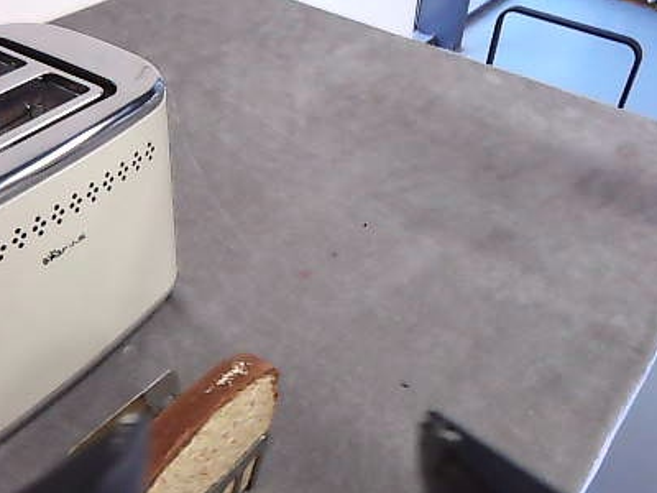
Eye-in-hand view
Operator: What's nearer the camera in this picture, the spot at pixel (81, 354) or the spot at pixel (473, 122)?
Robot: the spot at pixel (81, 354)
Operator: What's nearer the camera in this picture, the spot at pixel (104, 35) or the spot at pixel (613, 253)?
Robot: the spot at pixel (613, 253)
Operator: What's nearer the camera in this picture, the spot at pixel (426, 408) or the spot at pixel (263, 260)?
Robot: the spot at pixel (426, 408)
Operator: How far into the scene is the spot at pixel (383, 0), counting from the camera? In cm, please. Roughly is fine.
Robot: 170 centimeters
Operator: Using depth, how far is the spot at pixel (383, 0) from the spot at pixel (263, 260)? In cm, please. Roughly is fine.
Robot: 123 centimeters
Operator: How far is it from the spot at pixel (426, 408) over to the spot at pixel (613, 253)? In cm, please. Roughly is fine.
Robot: 26 centimeters
